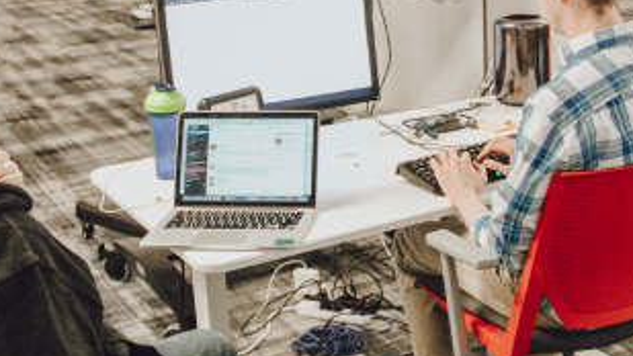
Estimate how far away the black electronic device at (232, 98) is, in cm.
229.5
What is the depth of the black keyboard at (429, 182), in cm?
213.5
